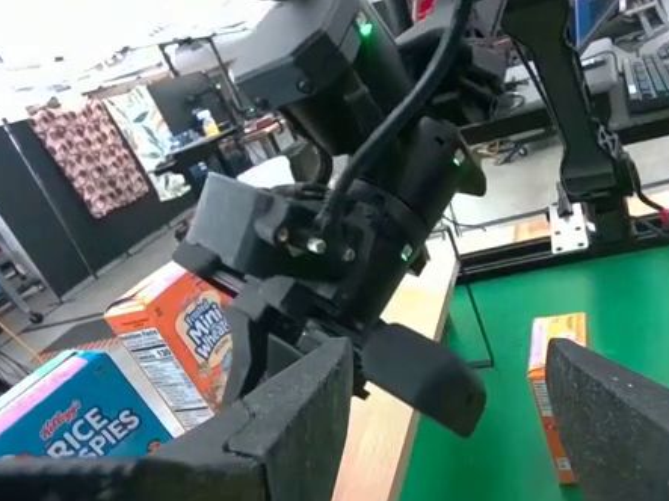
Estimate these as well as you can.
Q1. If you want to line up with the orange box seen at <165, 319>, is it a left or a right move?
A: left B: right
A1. A

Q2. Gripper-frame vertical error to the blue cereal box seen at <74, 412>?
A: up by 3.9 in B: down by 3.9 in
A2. B

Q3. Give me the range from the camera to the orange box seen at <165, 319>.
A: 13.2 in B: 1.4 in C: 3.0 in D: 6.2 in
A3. A

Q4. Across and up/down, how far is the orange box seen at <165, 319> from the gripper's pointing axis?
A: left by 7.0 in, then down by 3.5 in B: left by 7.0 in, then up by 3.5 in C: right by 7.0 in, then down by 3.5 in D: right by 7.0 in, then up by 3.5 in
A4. A

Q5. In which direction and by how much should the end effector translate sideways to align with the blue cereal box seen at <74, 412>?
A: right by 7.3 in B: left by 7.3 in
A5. B

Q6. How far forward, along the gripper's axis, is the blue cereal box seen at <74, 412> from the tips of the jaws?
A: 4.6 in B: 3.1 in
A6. A

